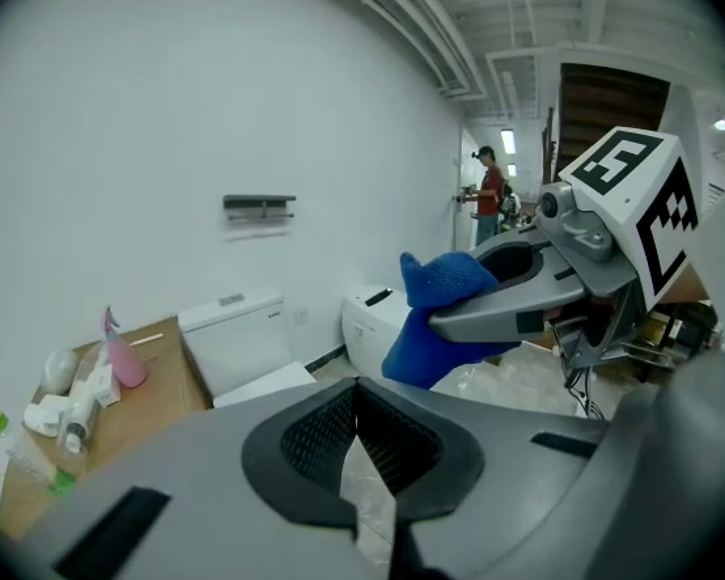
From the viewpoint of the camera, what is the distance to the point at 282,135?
2.365 ft

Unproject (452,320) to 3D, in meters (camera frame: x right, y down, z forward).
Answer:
(0.059, 0.020, 0.123)

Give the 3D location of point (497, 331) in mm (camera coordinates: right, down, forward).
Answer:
(85, 27, 110)

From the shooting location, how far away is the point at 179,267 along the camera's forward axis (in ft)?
1.923

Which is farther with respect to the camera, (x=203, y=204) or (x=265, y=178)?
(x=265, y=178)

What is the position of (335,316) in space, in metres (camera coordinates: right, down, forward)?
(-0.180, 0.178, 1.318)

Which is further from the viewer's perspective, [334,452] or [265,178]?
[265,178]

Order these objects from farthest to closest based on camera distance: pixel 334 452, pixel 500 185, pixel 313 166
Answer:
1. pixel 500 185
2. pixel 313 166
3. pixel 334 452

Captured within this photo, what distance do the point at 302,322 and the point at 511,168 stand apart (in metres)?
4.690

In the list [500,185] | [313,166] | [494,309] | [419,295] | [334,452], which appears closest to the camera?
[334,452]

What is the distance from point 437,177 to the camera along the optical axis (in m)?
1.958

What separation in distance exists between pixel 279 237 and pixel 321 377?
0.930 m

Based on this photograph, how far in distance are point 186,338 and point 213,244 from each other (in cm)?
39.1

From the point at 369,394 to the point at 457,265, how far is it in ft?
0.316

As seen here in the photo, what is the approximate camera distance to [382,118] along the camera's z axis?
3.738 ft

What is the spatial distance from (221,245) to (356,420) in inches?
33.84

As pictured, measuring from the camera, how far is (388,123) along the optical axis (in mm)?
1191

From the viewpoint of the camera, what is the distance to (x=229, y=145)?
0.581 meters

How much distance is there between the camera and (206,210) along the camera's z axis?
0.605 meters

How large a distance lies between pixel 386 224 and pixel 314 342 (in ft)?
3.318

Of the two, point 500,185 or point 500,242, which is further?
point 500,185

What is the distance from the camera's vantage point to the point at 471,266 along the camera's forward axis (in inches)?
4.81

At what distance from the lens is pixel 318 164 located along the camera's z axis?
0.910 metres
